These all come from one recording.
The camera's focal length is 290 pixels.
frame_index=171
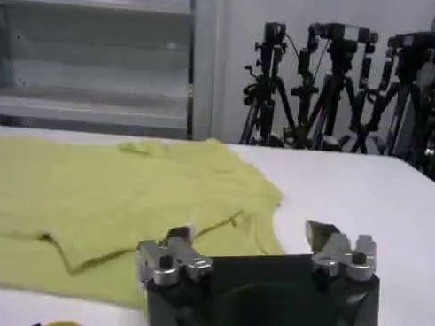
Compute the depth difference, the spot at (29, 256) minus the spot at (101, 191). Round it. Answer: -4 inches
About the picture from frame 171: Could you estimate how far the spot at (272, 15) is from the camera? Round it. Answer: 54 inches
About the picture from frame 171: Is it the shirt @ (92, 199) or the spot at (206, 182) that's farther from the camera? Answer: The spot at (206, 182)
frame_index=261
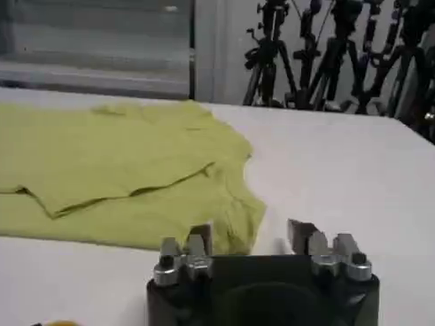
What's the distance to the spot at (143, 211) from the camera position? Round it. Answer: 11 inches
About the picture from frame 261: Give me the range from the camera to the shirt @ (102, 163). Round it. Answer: 14 inches
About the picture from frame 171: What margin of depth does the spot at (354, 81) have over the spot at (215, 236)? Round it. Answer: 42 inches
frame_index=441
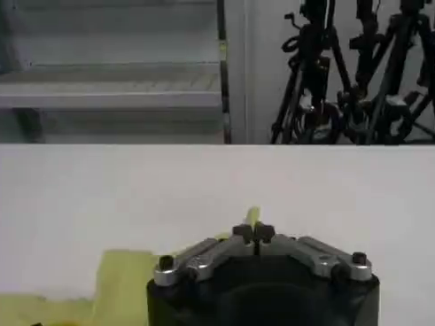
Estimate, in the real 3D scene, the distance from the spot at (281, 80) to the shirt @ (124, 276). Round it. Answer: 46 inches
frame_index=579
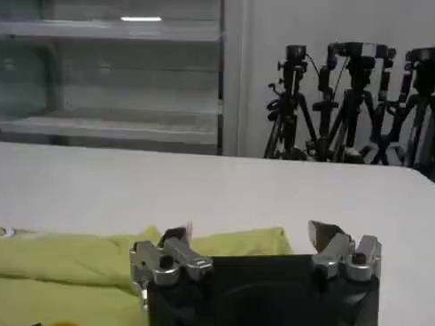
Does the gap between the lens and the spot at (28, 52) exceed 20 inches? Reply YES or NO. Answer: YES
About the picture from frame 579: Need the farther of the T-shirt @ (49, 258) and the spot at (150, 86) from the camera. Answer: The spot at (150, 86)
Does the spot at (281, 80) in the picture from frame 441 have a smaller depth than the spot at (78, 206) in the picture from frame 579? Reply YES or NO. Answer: NO
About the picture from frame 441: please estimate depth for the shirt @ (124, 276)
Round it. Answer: 8 inches
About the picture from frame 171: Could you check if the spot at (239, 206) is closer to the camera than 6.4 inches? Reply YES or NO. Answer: NO
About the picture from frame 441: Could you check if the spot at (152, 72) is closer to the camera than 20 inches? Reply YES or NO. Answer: NO
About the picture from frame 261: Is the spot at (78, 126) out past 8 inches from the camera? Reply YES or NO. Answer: YES
